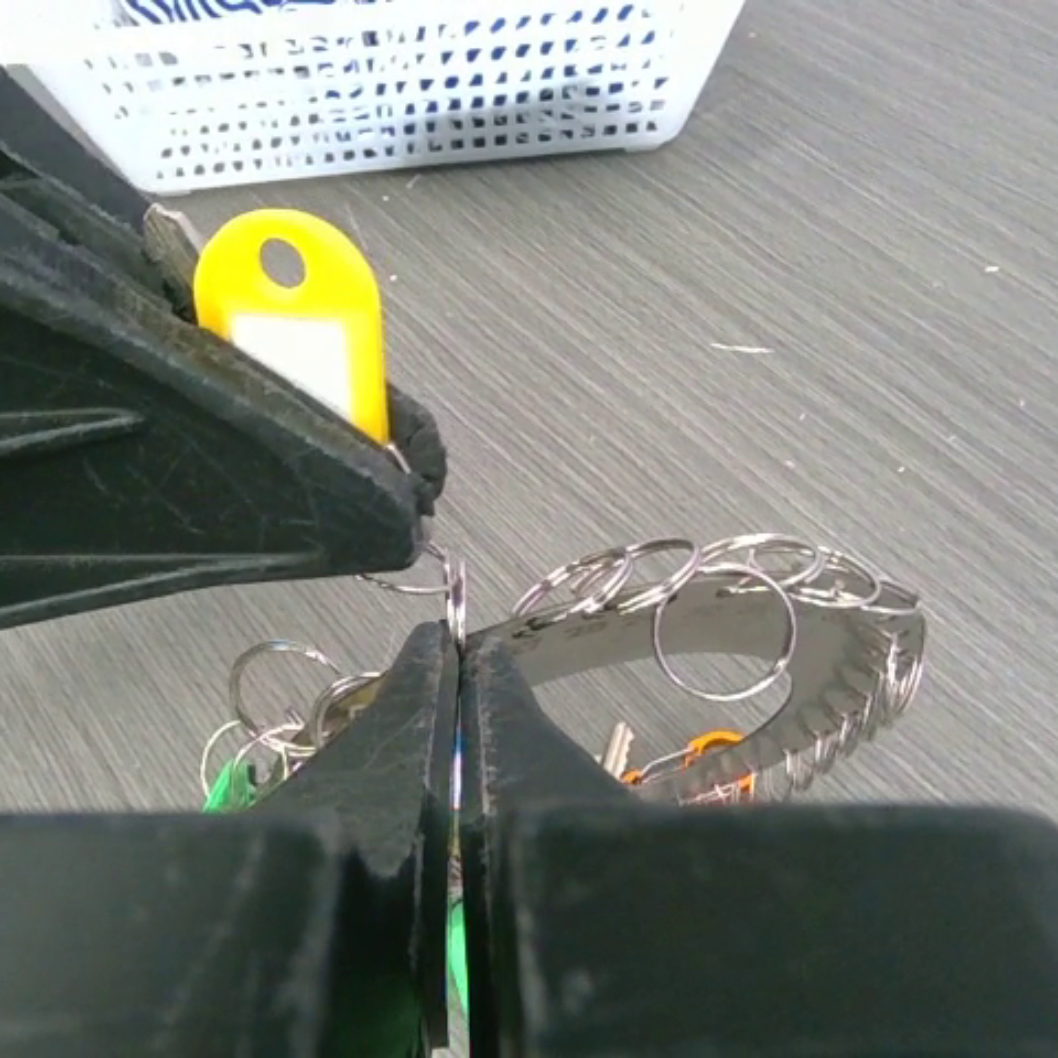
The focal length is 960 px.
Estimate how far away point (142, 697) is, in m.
0.337
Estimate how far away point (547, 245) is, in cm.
44.3
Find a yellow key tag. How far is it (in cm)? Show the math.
Position in the image: (307, 329)
Endpoints: (211, 239), (384, 353)
Apparent size = √((384 − 211)² + (353 − 239)²) = 207 px
Real size ≈ 2.3 cm
Distance = focal length × real size ÷ apparent size = 960 × 2.3 ÷ 207 = 10.7 cm
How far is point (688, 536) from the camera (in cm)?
35.8
